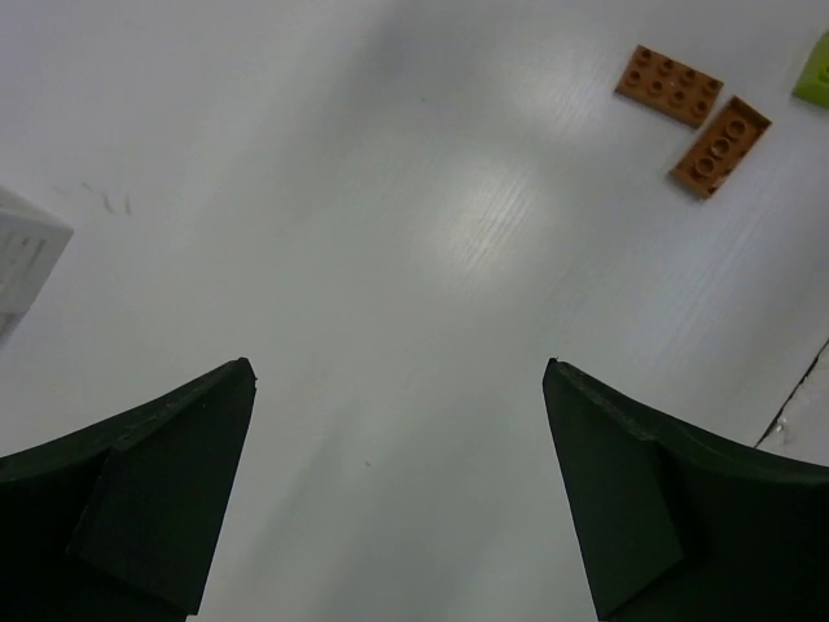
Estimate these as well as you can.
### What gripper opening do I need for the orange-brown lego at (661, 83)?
3.4 cm

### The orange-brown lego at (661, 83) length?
6.1 cm

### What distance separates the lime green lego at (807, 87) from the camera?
33.1 cm

